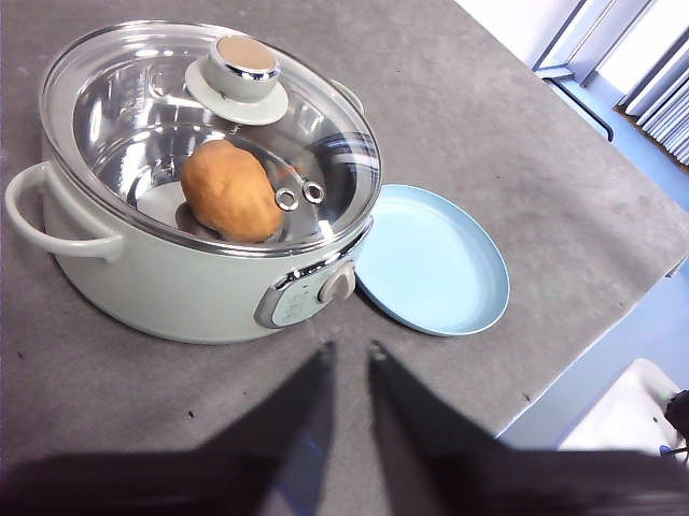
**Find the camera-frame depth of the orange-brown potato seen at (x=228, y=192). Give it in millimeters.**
around 364 mm

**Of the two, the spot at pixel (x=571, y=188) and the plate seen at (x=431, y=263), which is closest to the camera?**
the plate seen at (x=431, y=263)

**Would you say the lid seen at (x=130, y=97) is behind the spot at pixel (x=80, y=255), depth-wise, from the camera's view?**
yep

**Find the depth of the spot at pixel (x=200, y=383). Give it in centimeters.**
around 37.7 cm

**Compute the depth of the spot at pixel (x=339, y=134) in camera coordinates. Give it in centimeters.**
around 42.9 cm

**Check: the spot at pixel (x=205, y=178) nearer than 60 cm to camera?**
yep

